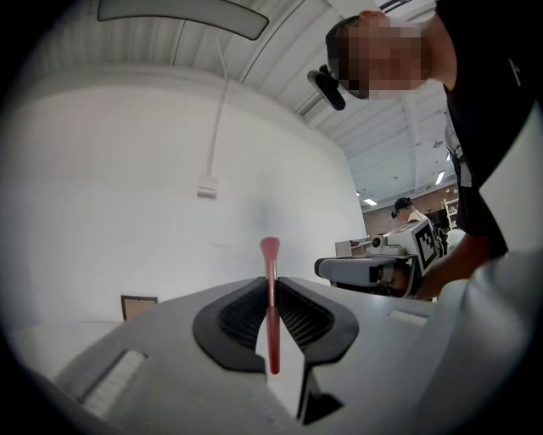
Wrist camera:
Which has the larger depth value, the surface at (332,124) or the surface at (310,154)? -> The surface at (332,124).
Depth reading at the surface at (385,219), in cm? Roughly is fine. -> 427 centimeters.
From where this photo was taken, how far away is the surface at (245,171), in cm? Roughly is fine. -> 72 centimeters.
